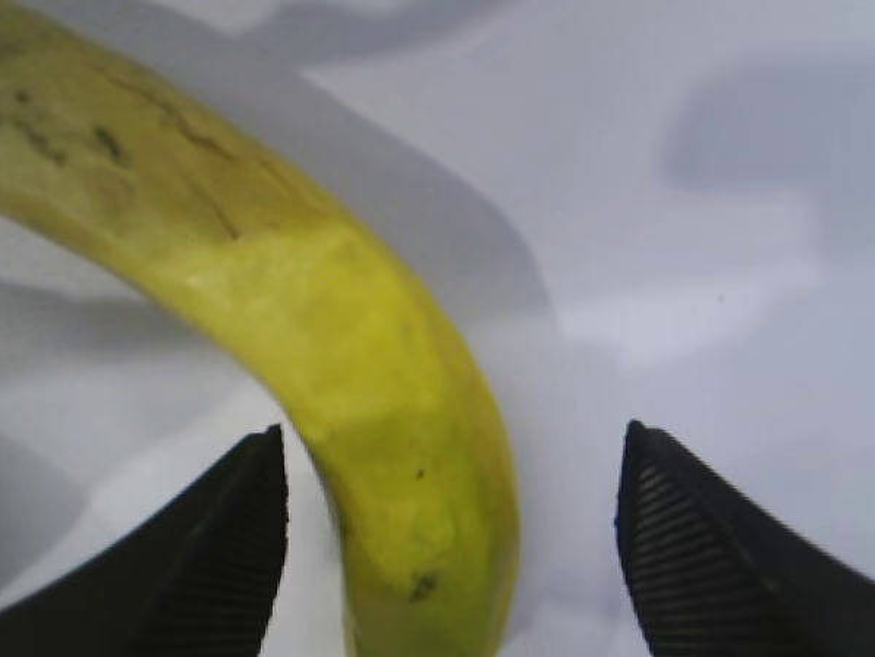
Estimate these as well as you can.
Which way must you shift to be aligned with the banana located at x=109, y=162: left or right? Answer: That's left.
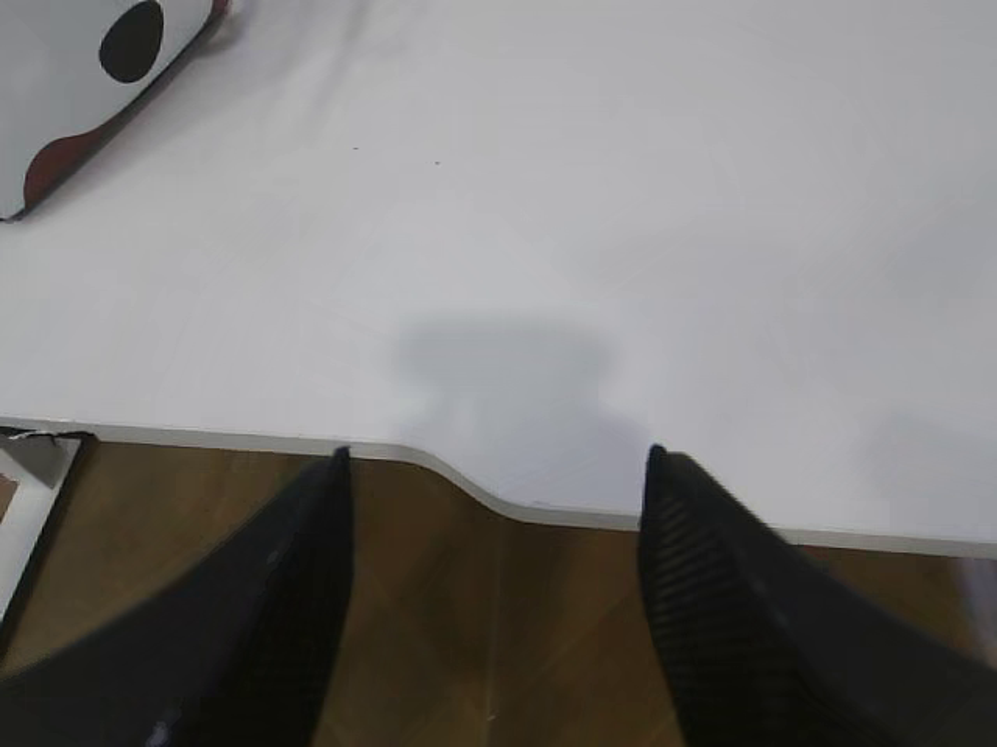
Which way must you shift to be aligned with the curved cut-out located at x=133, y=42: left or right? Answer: That's left.
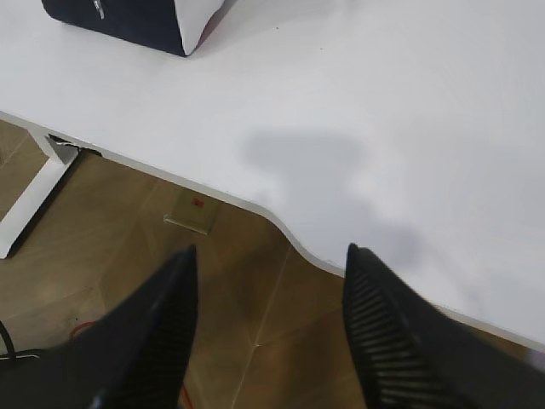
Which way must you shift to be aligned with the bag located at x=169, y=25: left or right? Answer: That's left.
